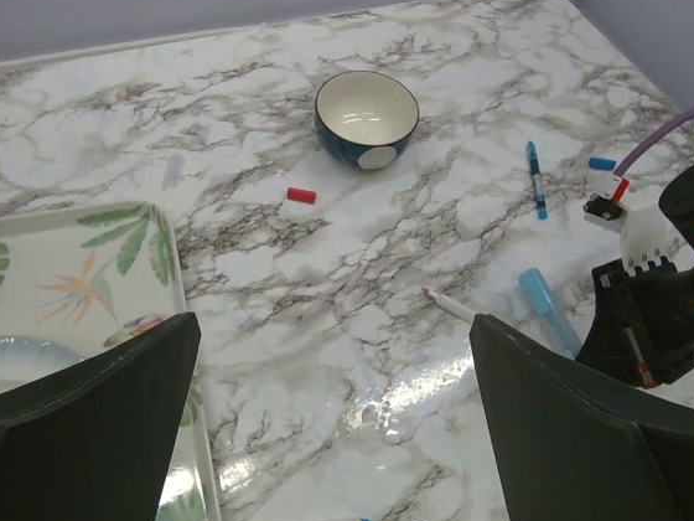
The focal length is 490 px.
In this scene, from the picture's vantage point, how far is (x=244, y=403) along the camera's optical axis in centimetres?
41.5

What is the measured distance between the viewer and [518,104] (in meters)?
0.649

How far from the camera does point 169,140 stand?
547mm

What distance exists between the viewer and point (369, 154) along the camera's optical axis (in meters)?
0.505

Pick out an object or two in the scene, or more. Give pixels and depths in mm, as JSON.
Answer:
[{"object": "red cap", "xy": [301, 194], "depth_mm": 524}, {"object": "bowl", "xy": [366, 112], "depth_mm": 564}]

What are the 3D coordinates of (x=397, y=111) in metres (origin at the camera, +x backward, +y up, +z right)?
(-0.549, 0.169, 0.057)

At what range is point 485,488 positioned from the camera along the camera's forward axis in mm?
403

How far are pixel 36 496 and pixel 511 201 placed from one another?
1.814 ft

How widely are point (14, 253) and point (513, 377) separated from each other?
48.8cm

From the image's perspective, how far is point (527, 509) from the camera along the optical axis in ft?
0.336

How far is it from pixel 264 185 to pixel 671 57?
65.6 cm

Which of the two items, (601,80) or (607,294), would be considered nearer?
(607,294)

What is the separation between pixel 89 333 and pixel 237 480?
0.181 m

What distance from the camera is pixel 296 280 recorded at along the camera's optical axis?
0.478 metres

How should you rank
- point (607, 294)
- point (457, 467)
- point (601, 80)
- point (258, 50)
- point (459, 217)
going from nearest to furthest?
1. point (607, 294)
2. point (457, 467)
3. point (459, 217)
4. point (258, 50)
5. point (601, 80)

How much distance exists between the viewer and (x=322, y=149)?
0.567m

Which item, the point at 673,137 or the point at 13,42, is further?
the point at 673,137

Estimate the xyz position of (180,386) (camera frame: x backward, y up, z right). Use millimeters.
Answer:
(-136, -35, -47)
